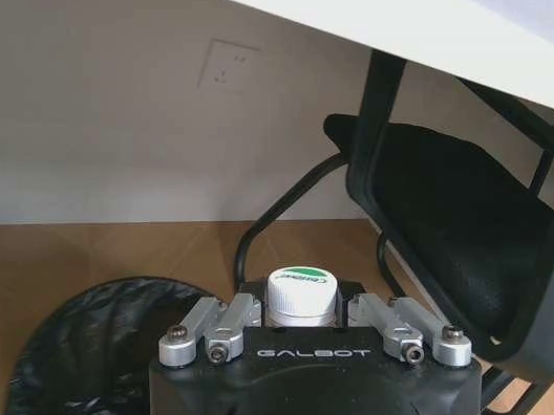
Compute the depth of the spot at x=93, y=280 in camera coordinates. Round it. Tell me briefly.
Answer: Roughly 66 cm.
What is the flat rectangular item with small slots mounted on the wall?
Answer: An electrical outlet.
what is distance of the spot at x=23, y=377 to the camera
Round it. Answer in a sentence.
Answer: That's 31 cm.
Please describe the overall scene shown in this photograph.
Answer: A robotic gripper is holding an object in an indoor space, with a black chair to the right and a bin lined with a black bag to the left. A white surface extends across the upper right corner. Behind them are a brown floor and a plain, light-coloured wall with an electrical outlet.
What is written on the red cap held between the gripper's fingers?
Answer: The cap is white with a green mark, not red; its lettering is not clearly legible.
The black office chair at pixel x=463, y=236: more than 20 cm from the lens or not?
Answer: Yes
